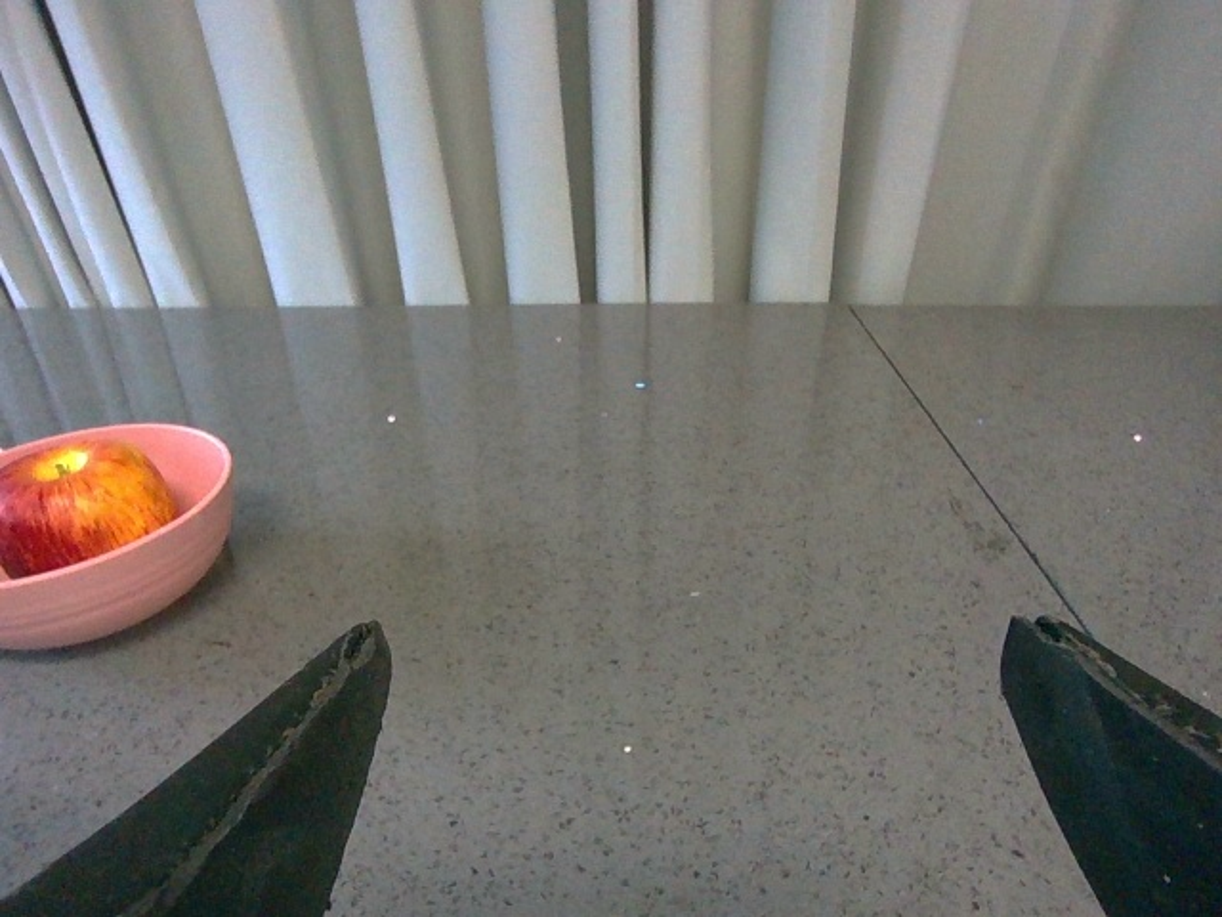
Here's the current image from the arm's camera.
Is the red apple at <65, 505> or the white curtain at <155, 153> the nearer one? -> red apple
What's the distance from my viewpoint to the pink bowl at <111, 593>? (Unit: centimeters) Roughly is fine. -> 30
